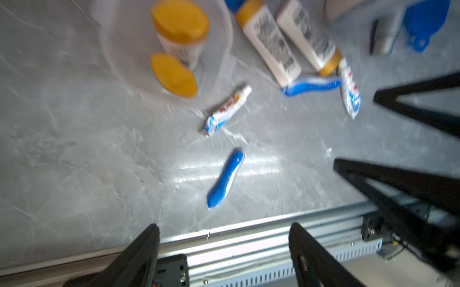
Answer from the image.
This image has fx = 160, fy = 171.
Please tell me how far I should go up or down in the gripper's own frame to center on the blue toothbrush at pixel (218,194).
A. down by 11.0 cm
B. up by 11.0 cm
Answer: A
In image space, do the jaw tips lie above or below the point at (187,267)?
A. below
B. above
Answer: B
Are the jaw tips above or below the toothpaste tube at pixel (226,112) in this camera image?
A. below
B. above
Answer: A
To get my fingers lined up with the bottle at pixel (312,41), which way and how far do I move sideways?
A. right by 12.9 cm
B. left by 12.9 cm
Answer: A
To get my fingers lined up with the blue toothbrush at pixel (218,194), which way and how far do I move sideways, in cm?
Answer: Left by 1.1 cm
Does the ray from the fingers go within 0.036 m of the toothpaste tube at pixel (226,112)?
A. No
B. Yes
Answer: B
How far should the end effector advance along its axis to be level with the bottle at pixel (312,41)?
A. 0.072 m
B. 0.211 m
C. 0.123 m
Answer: B
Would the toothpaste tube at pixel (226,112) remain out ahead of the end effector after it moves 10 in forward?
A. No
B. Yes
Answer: A
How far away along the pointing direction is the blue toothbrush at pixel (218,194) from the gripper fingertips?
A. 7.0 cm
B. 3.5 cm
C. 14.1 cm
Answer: C
